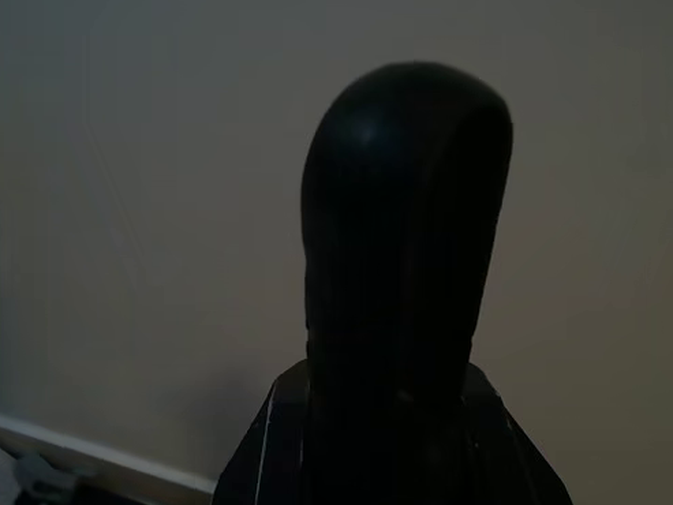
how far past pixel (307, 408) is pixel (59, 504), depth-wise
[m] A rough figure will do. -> 0.58
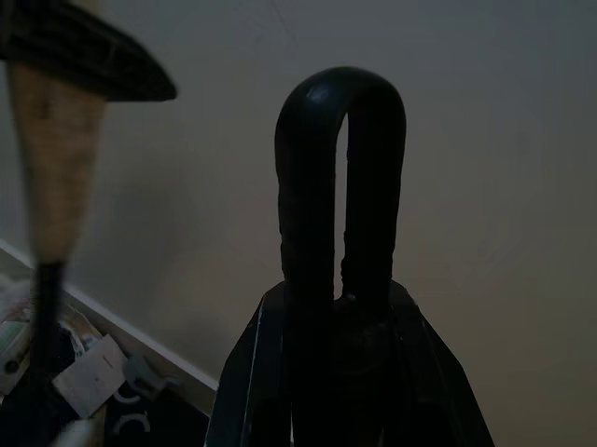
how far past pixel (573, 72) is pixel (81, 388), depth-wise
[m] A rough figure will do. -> 0.32
